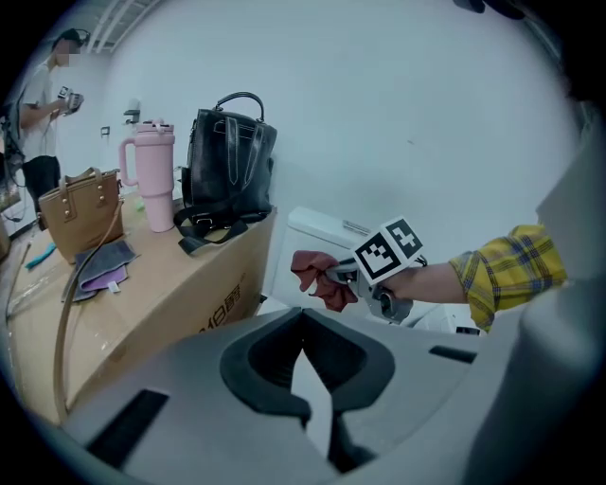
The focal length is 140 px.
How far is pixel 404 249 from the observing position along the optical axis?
0.162 m

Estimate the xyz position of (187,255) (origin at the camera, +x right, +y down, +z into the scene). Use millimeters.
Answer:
(-232, 28, 245)

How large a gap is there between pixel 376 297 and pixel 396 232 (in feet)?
0.364

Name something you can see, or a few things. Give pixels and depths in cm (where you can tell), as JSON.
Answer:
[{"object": "cloth", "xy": [317, 276], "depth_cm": 33.8}, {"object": "pink tumbler", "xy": [151, 181]}, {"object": "tan handbag", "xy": [80, 208]}, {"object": "tank", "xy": [322, 232], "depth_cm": 34.3}]

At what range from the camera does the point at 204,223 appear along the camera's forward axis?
1.092 ft

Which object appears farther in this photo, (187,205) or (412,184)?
(412,184)

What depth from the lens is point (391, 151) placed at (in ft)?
1.277

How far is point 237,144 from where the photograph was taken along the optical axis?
27.3 centimetres

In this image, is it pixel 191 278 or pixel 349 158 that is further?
pixel 349 158

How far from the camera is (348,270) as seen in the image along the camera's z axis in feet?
0.812

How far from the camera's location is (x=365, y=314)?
43.6cm

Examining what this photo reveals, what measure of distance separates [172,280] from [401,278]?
14.96 inches

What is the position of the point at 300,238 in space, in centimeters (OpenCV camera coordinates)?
(-0.4, -0.9, 36.6)

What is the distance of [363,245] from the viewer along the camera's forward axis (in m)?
0.199

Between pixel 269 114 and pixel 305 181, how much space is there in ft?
0.971

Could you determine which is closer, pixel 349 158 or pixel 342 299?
pixel 342 299

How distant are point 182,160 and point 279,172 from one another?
0.563 m

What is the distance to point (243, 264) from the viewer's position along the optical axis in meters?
0.437
